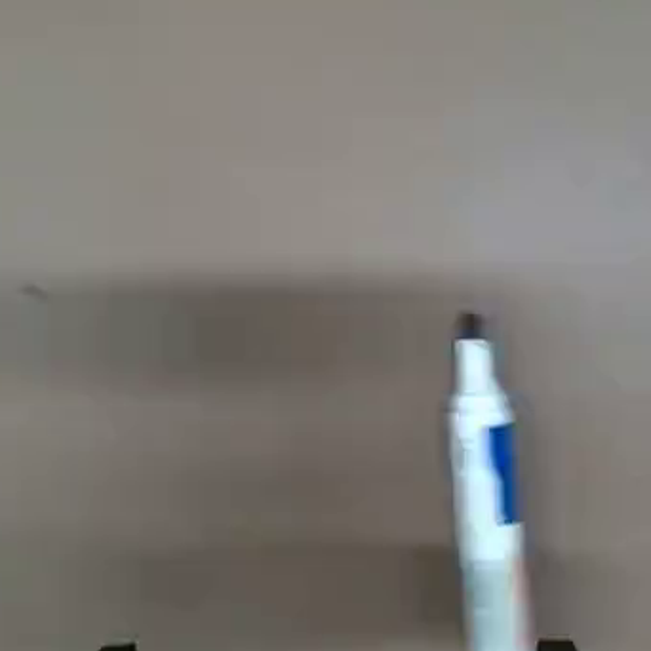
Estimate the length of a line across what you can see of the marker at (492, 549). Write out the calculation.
Real span ≈ 1.8 cm
Edge pixels: (460, 552), (522, 547)
Span in the image = sqrt((522 - 460)^2 + (552 - 547)^2) = 62 px
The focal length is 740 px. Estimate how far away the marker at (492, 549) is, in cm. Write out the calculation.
Distance = focal length * real span / span in the image = 740 * 1.8 / 62 = 21.5 cm
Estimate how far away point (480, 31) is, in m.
0.20
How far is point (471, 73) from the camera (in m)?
0.20
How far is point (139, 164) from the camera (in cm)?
20.7
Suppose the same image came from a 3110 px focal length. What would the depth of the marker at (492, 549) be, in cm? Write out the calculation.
Distance = focal length * real span / span in the image = 3110 * 1.8 / 62 = 90.3 cm
